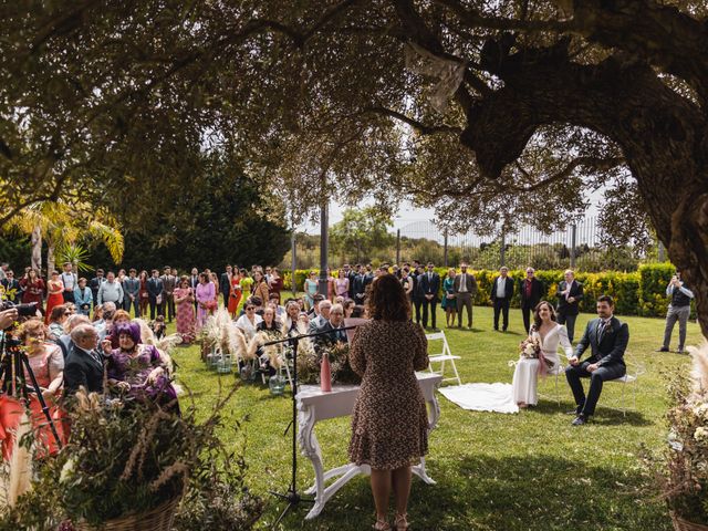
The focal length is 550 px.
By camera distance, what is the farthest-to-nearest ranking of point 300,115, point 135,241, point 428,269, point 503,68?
point 135,241 → point 428,269 → point 300,115 → point 503,68

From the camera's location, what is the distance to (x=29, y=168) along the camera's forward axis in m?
2.66

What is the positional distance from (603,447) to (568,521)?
2317mm

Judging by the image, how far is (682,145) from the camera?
10.7ft

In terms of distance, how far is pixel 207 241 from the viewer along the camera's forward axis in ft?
125

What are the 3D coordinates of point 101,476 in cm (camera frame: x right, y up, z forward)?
(-110, -91, 238)

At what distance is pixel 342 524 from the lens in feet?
16.5

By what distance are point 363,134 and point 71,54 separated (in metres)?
3.85

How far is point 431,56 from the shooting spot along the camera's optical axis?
3.83m

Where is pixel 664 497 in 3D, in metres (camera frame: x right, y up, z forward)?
(1.73, -1.29, 3.04)

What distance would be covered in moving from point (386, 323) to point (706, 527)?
249 cm

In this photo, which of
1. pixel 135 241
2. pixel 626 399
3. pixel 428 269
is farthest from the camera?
pixel 135 241

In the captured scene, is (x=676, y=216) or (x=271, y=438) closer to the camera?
(x=676, y=216)

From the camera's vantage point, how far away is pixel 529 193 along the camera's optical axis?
7230 mm

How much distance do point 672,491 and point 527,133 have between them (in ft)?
8.14

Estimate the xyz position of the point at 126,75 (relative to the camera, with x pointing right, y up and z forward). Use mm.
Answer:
(-1360, 1135, 3277)

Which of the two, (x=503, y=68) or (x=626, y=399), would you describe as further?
(x=626, y=399)

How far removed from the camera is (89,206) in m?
3.59

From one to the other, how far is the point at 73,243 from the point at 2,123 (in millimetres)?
26705

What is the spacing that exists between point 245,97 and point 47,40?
1.77 metres

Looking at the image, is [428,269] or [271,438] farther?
[428,269]

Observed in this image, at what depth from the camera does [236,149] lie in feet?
13.1

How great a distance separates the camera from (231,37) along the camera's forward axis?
11.5ft
